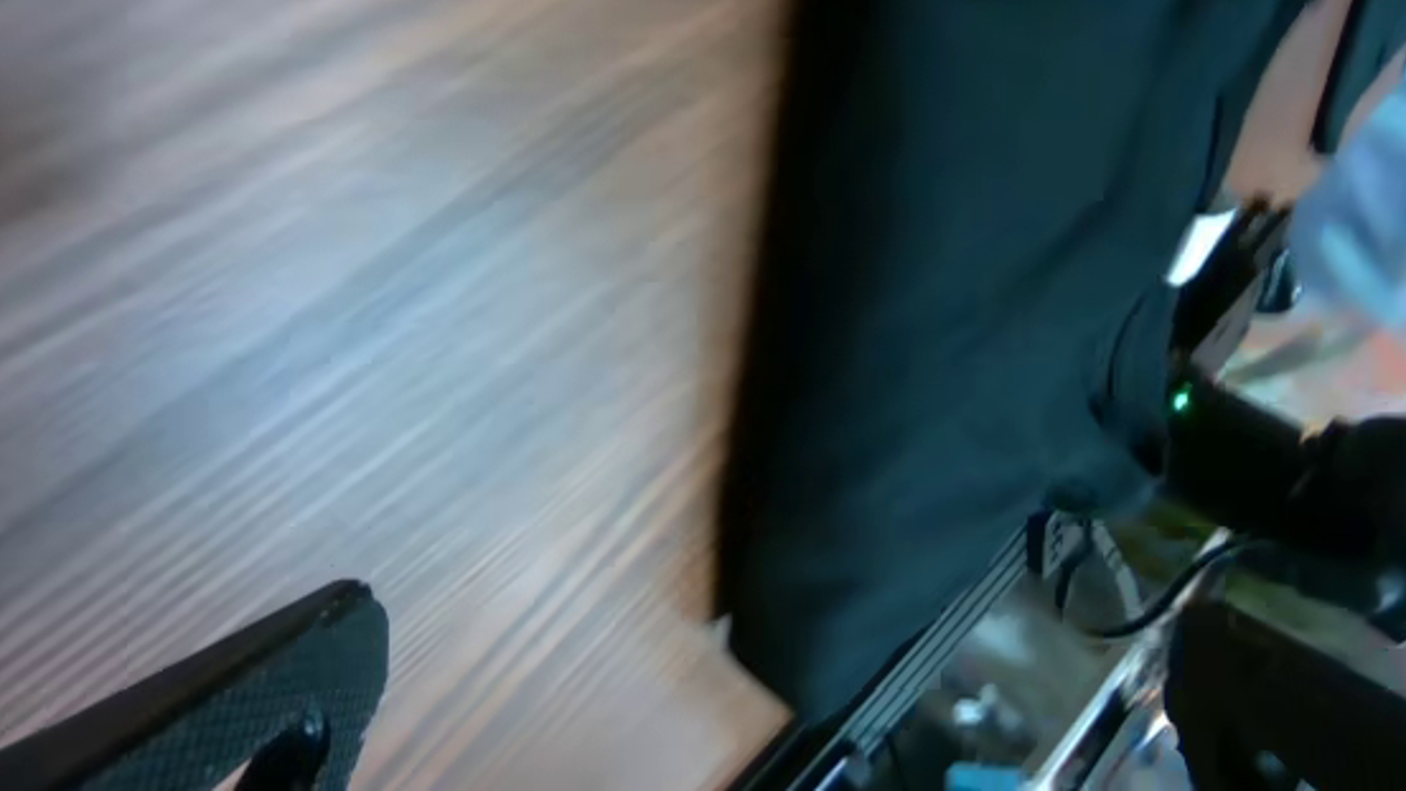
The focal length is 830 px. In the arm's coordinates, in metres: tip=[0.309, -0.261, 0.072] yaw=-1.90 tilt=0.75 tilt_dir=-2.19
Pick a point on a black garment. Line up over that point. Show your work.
Black garment: at (982, 209)
Where the gripper would land: (462, 312)
Offset right in the image ≈ 0.095 m
Offset up in the image ≈ 0.002 m
Image right, in the arm's axes = (cos(yaw), sin(yaw)) = (cos(-1.90), sin(-1.90)) = (-0.323, -0.946)
Image up, in the arm's axes = (-sin(yaw), cos(yaw)) = (0.946, -0.323)
Move = offset right × image right + offset up × image up = 0.095 × (-0.323, -0.946) + 0.002 × (0.946, -0.323) = (-0.029, -0.091) m
Goal = tip + move = (0.309, -0.261) + (-0.029, -0.091) = (0.280, -0.352) m
Length of the move = √((-0.029)² + (-0.091)²) = 0.096 m
Lined up to begin with (within 0.02 m)? 0.096 ≥ 0.02, so no
